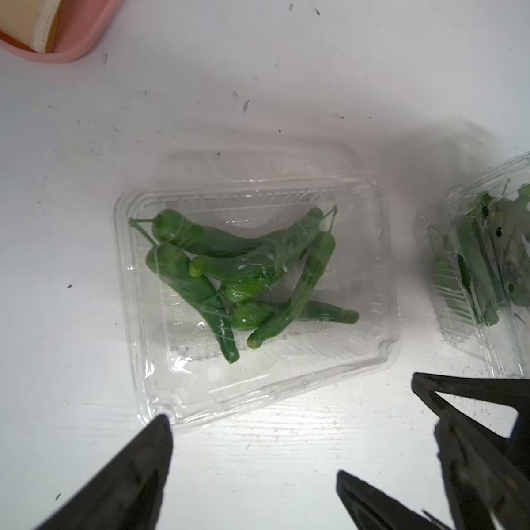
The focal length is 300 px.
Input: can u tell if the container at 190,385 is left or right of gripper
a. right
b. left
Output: b. left
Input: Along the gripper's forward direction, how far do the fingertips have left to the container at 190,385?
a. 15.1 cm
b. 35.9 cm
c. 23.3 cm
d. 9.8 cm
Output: d. 9.8 cm
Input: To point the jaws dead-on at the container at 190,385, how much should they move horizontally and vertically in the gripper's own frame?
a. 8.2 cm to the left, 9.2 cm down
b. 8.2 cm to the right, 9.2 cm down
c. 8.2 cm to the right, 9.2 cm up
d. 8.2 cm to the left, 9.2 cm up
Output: a. 8.2 cm to the left, 9.2 cm down
